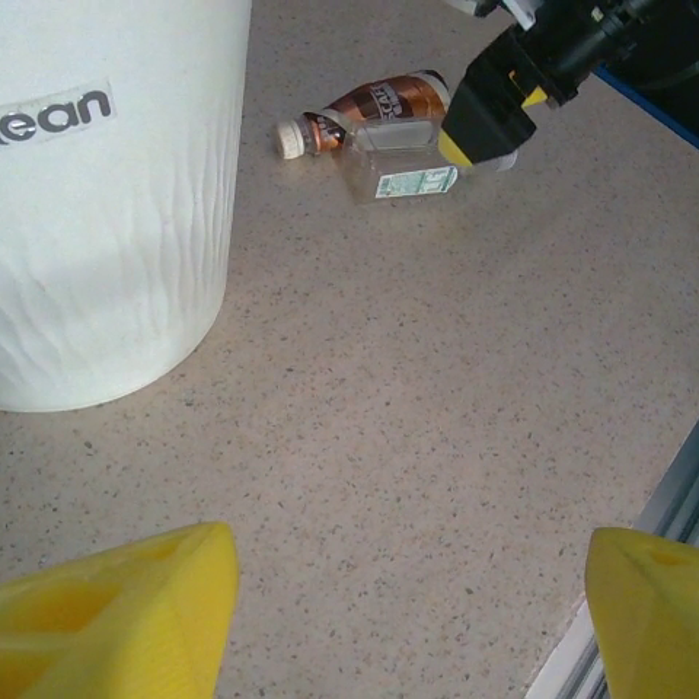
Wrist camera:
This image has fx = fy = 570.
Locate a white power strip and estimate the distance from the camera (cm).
no white power strip in this image

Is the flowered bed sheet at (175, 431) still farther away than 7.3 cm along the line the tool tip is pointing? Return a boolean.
not in the image

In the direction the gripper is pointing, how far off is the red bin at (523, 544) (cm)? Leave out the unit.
not visible

Can you see the bin? Return a boolean.
true

